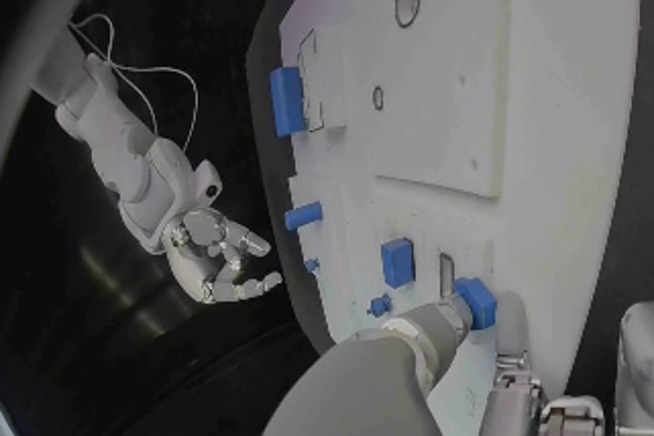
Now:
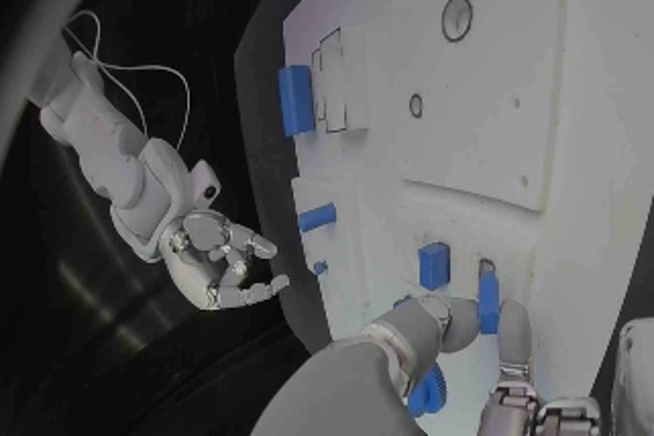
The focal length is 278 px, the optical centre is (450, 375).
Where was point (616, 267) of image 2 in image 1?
[580, 257]
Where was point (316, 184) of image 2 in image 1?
[310, 182]
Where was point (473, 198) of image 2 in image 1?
[433, 189]
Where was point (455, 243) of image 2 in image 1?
[417, 238]
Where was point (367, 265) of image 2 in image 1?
[351, 263]
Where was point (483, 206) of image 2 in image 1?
[443, 197]
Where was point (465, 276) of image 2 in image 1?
[428, 272]
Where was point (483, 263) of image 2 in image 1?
[443, 259]
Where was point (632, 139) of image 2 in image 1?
[590, 100]
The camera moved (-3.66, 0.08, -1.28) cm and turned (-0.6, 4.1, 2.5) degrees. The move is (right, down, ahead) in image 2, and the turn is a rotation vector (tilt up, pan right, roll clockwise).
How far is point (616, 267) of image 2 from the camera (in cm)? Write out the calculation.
Match in image 1: (580, 257)
Lens distortion: too large to triangulate
Estimated depth ~ 11.5 cm
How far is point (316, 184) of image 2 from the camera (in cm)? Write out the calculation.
Match in image 1: (310, 182)
Lens distortion: too large to triangulate
Estimated depth ~ 23.9 cm
